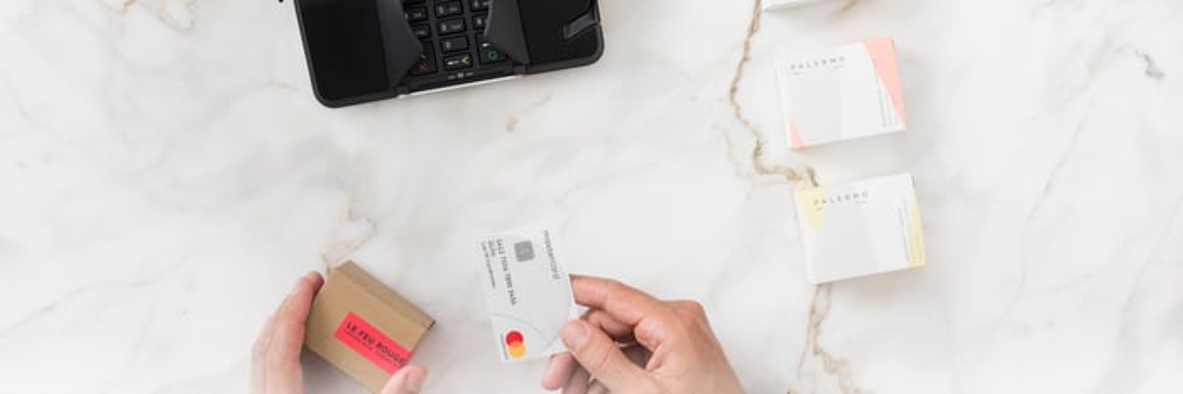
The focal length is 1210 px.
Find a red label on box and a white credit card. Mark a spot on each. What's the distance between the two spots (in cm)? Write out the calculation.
Red label on box: pixel (372, 344), depth ~ 81.9 cm
White credit card: pixel (526, 293), depth ~ 80.3 cm
Offset across the image ~ 11.0 cm
Depth offset = 81.9 - 80.3 = 1.6 cm
Total distance = sqrt(offset across the image**2 + depth offset**2) = sqrt(11.0**2 + 1.6**2) = 11.1 cm
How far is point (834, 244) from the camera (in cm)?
86.0
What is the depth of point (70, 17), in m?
0.826
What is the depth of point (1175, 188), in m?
0.916
